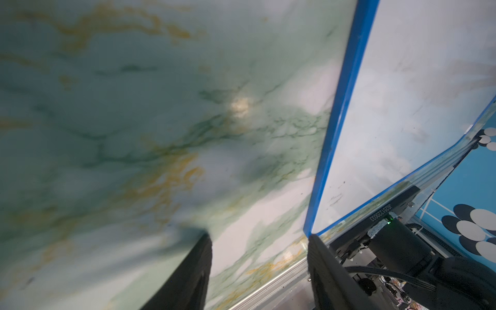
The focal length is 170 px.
Input: Side offset from my fingertips to the blue strip @ <347, 73>? Answer in millimetres.
Output: 38 millimetres right
Input: For pointing straight at the blue strip @ <347, 73>, is the needed shift up or down in the camera frame?
Output: up
